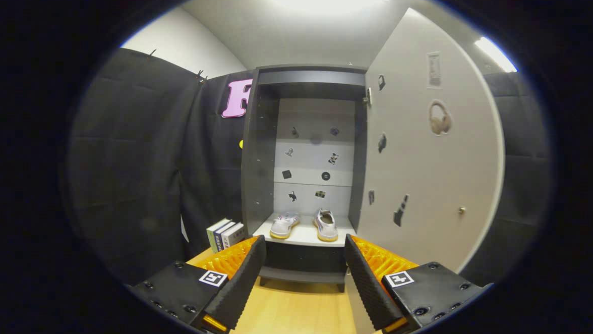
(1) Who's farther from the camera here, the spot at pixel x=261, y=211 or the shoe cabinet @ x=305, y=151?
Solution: The shoe cabinet @ x=305, y=151
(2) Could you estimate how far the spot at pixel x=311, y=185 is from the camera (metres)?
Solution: About 0.709 m
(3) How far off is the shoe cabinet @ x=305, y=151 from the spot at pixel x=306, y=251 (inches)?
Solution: About 20.1 in
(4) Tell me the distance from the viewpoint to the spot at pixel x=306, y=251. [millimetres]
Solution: About 643 mm
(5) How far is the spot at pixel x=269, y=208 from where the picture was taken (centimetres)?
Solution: About 65.4 cm
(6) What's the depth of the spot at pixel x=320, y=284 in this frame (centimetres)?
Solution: About 51.2 cm
